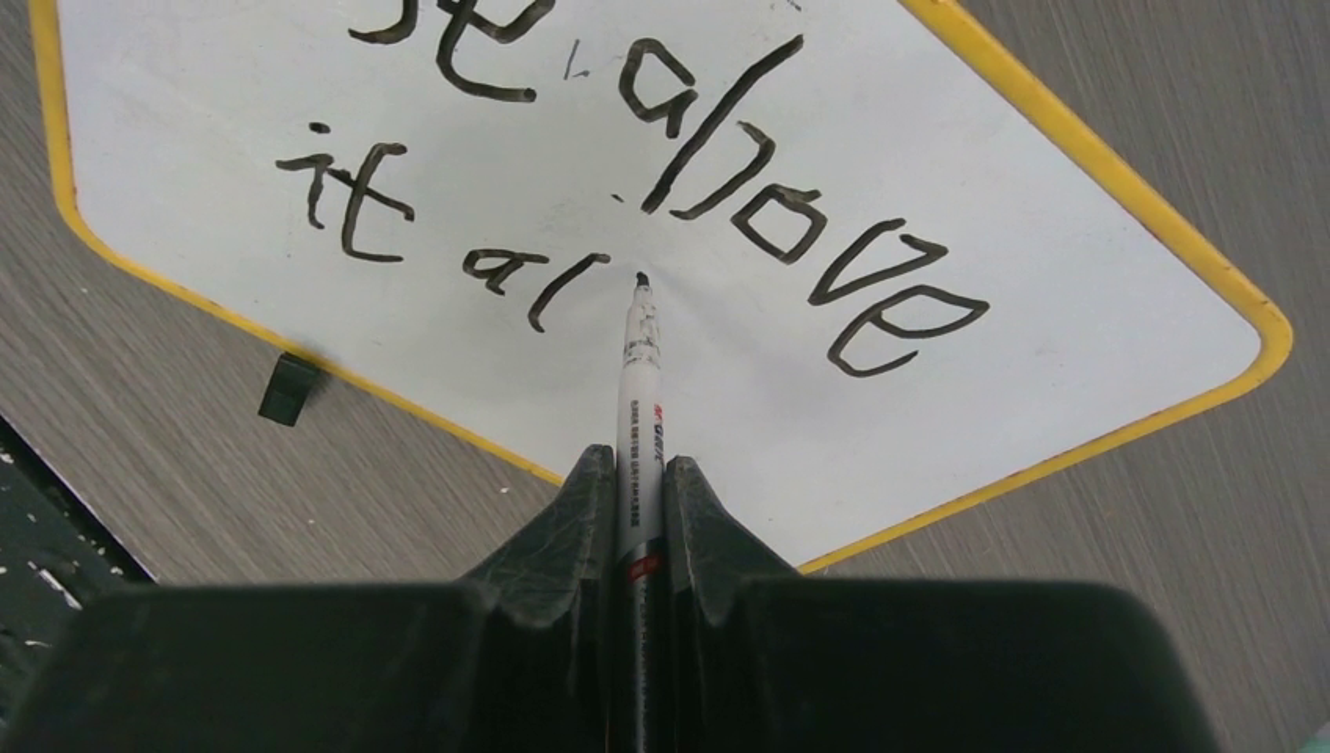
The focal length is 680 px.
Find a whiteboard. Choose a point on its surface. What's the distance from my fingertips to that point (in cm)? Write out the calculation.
Where the fingertips would meet: at (642, 467), depth ≈ 14.9 cm
Whiteboard: at (954, 312), depth ≈ 17.7 cm
Ahead = object depth − fingertip depth = 17.7 − 14.9 = 2.8 cm
Right of the fingertips ≈ 8.1 cm
Down from the fingertips ≈ -3.7 cm
Straight-line distance = √(ahead² + right² + down²) = √(2.8² + 8.1² + (-3.7)²) = 9.3 cm
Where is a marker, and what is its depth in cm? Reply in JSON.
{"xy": [639, 612], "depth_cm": 10.9}
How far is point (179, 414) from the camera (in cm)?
25.4
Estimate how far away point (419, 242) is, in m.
0.19
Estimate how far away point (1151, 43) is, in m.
0.37
